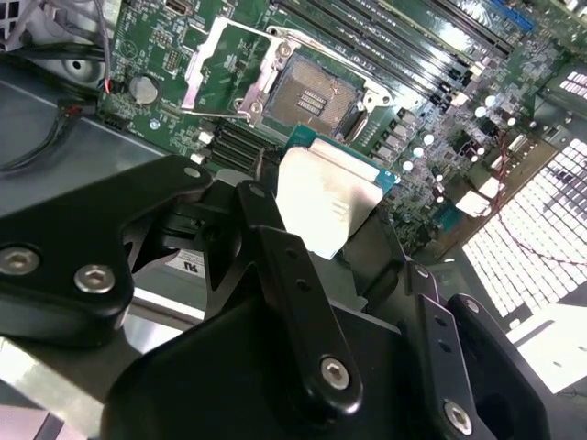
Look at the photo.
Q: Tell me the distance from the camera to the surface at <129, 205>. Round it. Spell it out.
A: eight centimetres
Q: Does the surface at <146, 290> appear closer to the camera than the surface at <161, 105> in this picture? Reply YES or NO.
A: YES
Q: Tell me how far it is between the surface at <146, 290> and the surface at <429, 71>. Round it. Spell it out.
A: twenty-three centimetres
